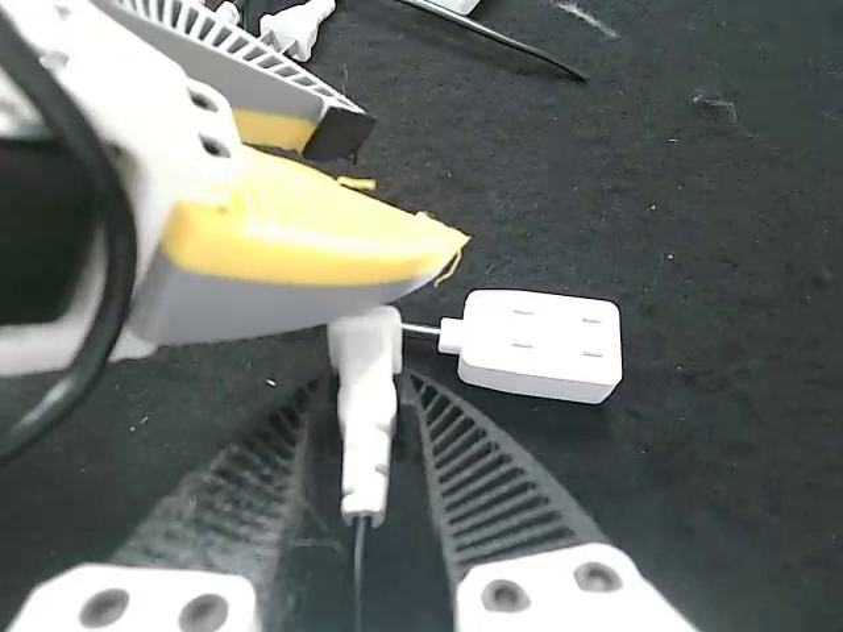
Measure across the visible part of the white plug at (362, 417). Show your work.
Physical size ≈ 1.1 cm
Edges: (339, 419), (395, 415)
Size in pixels = √((395 - 339)² + (419 - 415)²) = 56 px
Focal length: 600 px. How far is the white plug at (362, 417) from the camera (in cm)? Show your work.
Distance from the camera = focal length · physical size / size in pixels = 600 · 1.1 / 56 = 11.8 cm
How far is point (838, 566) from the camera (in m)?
0.176
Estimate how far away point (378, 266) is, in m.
0.107
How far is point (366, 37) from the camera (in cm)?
28.2
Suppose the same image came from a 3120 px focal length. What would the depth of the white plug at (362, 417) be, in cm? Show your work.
Distance from the camera = focal length · physical size / size in pixels = 3120 · 1.1 / 56 = 61.3 cm
